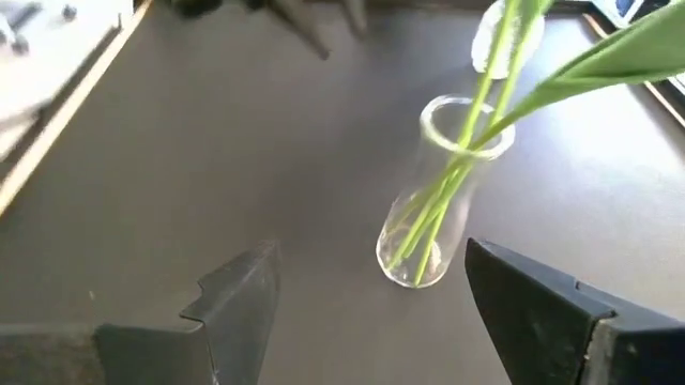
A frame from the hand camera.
> Could you estimate how much farther the point at (650, 227) is from the camera than the point at (516, 277)?
Options: 0.240 metres | 0.122 metres
0.240 metres
> Could you estimate how much farther the point at (524, 123) is from the camera than the point at (647, 55)?
Options: 0.312 metres | 0.631 metres
0.312 metres
> Could you estimate how much farther the point at (452, 286) is from the camera than the point at (638, 43)?
Options: 0.108 metres | 0.185 metres
0.185 metres
> Work out how far the point at (412, 70) is from the camera's viewpoint.
Options: 0.453 metres | 0.885 metres
0.453 metres
